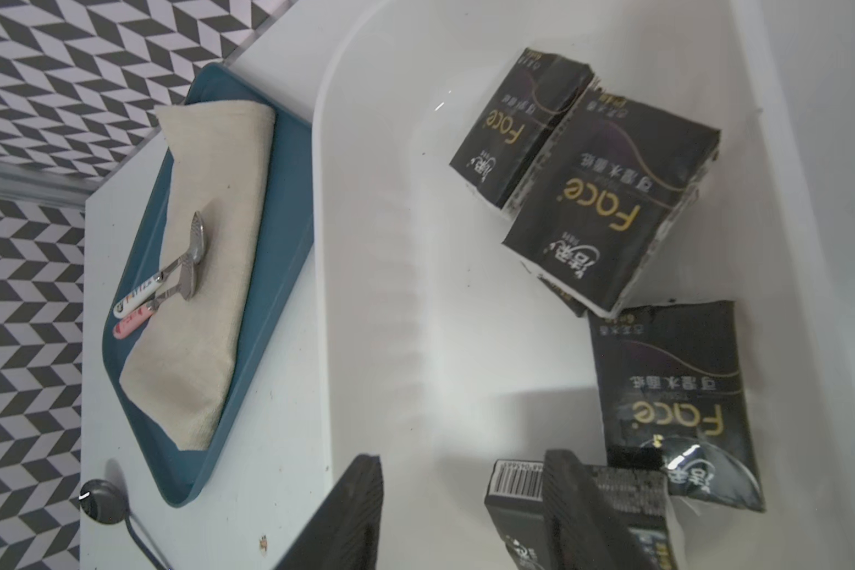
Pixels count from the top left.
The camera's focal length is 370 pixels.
Left or right: which way does the blue tray at (182, 470) travel to reach the packet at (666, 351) in this shot?
right
To place the packet at the beige cloth at (178, 369), which direction across the image would it travel, left or right?
left
compared to the blue tray at (182, 470), is the packet farther from or closer to the camera?
closer
If the robot picked up the beige cloth at (178, 369) and carried it to the packet, would that object end up farther from the camera or closer to it than where it started?
closer
Toward the beige cloth at (178, 369), does the blue tray at (182, 470) need to move up or down in the image?
up
Determine whether the packet is down or up from the blue tray at (182, 470) in the image.
up
